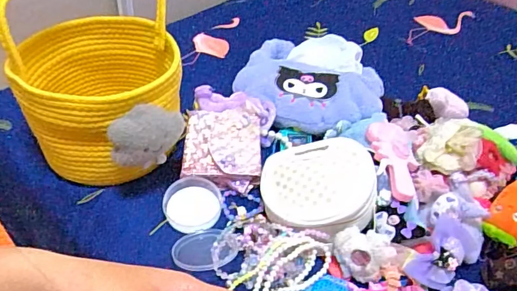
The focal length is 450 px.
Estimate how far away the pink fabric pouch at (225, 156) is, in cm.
70.1
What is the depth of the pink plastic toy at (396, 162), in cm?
64.2
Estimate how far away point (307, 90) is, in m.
0.779
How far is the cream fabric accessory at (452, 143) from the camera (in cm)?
64.6
